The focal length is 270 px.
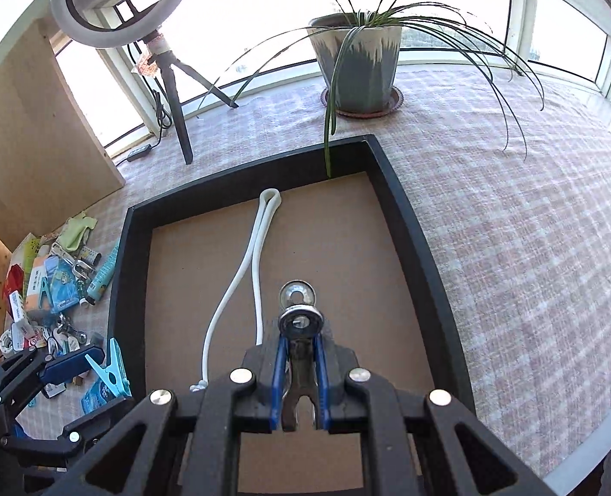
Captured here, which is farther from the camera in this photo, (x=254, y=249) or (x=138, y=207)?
(x=138, y=207)

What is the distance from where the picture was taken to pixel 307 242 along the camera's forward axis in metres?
0.270

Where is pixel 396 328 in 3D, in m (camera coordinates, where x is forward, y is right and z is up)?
(0.214, 0.080, -0.070)

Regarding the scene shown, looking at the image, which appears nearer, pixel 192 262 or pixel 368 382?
pixel 368 382

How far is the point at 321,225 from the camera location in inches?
10.91

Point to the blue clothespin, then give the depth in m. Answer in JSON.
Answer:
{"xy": [112, 374], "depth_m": 0.120}

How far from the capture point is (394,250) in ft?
0.818

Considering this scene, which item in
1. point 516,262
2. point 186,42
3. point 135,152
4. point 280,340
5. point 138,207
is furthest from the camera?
point 135,152

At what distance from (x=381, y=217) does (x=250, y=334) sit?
176 millimetres

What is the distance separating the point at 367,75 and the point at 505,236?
26.1 centimetres

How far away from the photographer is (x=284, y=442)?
0.182m

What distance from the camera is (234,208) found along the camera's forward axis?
12.19 inches

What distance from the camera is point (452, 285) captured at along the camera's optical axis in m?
0.223

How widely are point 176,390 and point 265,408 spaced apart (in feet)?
0.703

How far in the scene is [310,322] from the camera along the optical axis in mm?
100

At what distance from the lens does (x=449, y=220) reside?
0.255 m

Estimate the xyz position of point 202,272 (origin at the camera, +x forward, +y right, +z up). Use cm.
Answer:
(27.6, -11.3, -2.7)

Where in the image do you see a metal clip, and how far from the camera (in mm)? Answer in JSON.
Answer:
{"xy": [300, 326], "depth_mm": 101}

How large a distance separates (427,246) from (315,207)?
0.441 ft
